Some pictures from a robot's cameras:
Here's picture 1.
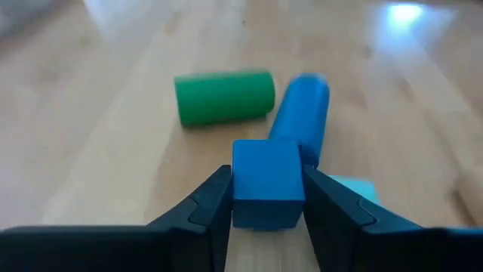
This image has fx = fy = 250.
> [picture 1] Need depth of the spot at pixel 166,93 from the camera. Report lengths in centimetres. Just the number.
17.9
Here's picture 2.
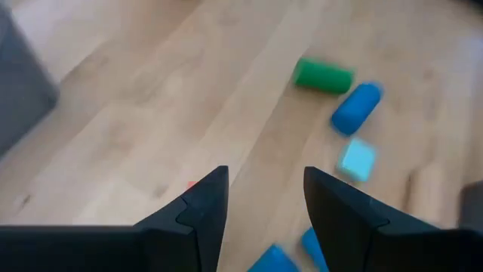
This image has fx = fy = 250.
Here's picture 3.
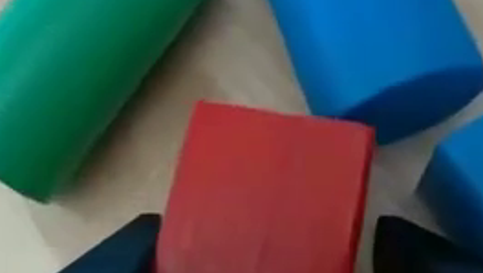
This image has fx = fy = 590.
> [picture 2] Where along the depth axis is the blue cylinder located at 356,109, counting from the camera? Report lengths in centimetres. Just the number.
25.3
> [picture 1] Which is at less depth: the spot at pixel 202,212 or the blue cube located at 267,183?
spot at pixel 202,212
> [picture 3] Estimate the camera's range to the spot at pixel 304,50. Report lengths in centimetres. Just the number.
10.2
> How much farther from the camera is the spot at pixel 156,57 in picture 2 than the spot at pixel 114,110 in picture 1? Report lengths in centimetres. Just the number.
9.5
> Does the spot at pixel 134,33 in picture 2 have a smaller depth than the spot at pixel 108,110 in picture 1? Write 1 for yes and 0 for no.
0
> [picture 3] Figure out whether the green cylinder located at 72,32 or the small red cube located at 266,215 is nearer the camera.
small red cube
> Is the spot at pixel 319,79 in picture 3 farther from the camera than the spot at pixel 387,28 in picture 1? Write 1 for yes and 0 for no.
0
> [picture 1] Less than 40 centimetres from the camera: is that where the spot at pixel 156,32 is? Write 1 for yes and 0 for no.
1
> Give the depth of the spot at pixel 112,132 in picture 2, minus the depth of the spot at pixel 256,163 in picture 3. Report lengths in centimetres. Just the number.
13.4
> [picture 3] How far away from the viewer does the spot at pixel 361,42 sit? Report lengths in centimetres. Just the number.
9.2
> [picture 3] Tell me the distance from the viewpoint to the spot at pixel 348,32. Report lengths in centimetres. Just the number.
9.4
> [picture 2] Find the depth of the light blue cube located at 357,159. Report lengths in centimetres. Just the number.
24.2
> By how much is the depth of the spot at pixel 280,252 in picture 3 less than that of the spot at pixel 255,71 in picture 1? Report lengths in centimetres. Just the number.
12.8
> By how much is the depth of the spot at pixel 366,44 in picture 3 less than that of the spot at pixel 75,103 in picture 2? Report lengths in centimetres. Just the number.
13.1
